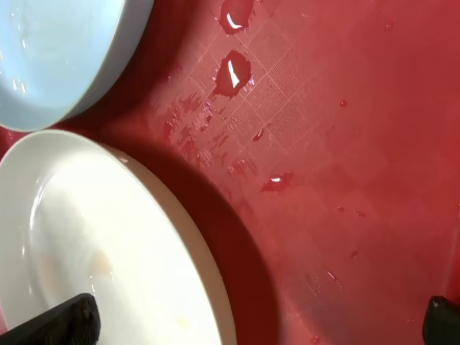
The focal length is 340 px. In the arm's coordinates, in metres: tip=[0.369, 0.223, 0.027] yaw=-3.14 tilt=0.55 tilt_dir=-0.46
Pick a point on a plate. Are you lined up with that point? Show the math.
Plate: at (93, 233)
Going straight down, the gripper lands at: (304, 268)
Offset right in the picture ~ -0.119 m
Offset up in the picture ~ -0.008 m (measured in the arm's xy plane; from this camera angle, the point appears above the landing spot)
Picture right, in the arm's axes = (cos(yaw), sin(yaw)) = (cos(-3.14), sin(-3.14)) = (-1.000, -0.002)
Picture up, in the arm's axes = (-sin(yaw), cos(yaw)) = (0.002, -1.000)
Move = offset right * picture right + offset up * picture up = -0.119 * (-1.000, -0.002) + (-0.008) * (0.002, -1.000) = (0.119, 0.008) m
Goal = tip + move = (0.369, 0.223) + (0.119, 0.008) = (0.488, 0.231) m
Length of the move = sqrt(0.119**2 + 0.008**2) = 0.119 m
Lined up (within 0.02 m)? 0.119 >= 0.02, so no
